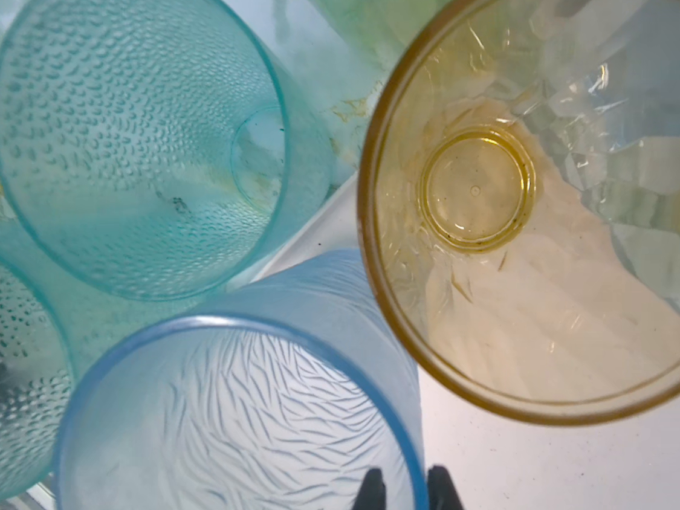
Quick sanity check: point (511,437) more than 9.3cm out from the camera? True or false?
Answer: true
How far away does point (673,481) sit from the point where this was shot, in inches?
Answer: 8.5in
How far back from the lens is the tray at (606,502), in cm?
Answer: 22.4cm
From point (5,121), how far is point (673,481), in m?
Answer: 0.339m
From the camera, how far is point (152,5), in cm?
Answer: 11.3cm
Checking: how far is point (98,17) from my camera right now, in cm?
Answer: 11.6cm
